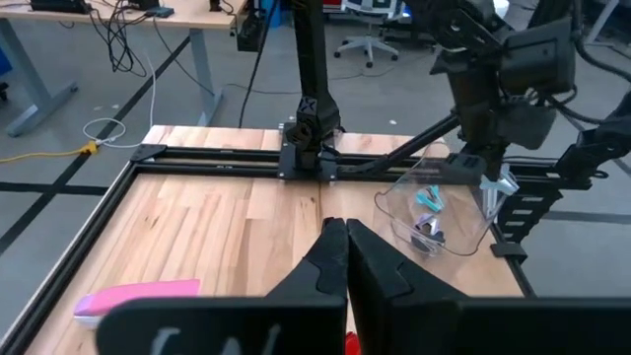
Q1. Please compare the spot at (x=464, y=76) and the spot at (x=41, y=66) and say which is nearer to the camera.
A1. spot at (x=464, y=76)

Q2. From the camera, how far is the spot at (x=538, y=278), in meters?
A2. 1.51

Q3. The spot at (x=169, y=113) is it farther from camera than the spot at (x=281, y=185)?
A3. yes

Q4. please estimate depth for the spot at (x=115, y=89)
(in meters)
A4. 2.66

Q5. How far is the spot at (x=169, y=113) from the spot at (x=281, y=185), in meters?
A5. 2.09

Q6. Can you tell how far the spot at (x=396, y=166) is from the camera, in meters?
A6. 0.72

